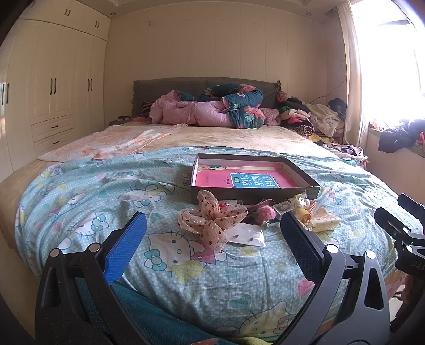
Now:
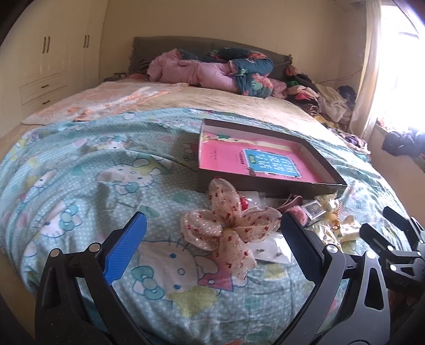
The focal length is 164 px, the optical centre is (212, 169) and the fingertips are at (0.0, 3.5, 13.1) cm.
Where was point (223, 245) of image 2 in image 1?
[205, 230]
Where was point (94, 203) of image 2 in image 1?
[118, 215]
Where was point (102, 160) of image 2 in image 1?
[122, 187]
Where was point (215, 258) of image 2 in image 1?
[201, 240]
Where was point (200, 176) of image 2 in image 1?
[192, 191]
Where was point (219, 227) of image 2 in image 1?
[203, 219]
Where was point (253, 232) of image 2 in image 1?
[226, 221]
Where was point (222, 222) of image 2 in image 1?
[206, 217]
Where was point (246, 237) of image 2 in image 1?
[223, 224]
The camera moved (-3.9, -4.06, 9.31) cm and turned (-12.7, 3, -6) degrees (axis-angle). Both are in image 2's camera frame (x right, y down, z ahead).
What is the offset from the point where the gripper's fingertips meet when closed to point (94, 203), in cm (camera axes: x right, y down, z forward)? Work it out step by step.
Same point in image 1: (118, 215)
Lens distortion: significant, but it mostly cancels in the depth
Without the rotation = (118, 215) rotated by (12.7, -3, 6) degrees = (107, 168)
Shift in y = 168 - 203 = -35 px
Pixels from centre = 168 - 169 = -1 px
Depth = (focal length * move down - pixels from centre * move ahead) / shift = (164 * (-4.06) - (-1) * 9.31) / (-35) = (-665.84 - (-9.31)) / (-35) = -656.53 / (-35) = 18.8 cm
Right of the camera ≈ -16.9 cm
Down from the camera ≈ 5.0 cm
From the fingertips = (right, down, depth) - fingertips = (-16.9, 5.0, 18.8) - (0.0, 3.5, 13.1) = (-16.9, 1.5, 5.7) cm
Between the fingers? no
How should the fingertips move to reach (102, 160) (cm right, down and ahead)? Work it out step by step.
Same point in image 1: (122, 187)
Lens distortion: too large to triangulate
Estimated depth ≈ 23.7 cm
Right of the camera ≈ -18.9 cm
Down from the camera ≈ -1.4 cm
From the fingertips = (right, down, depth) - fingertips = (-18.9, -1.4, 23.7) - (0.0, 3.5, 13.1) = (-18.9, -4.9, 10.6) cm
Between the fingers? no
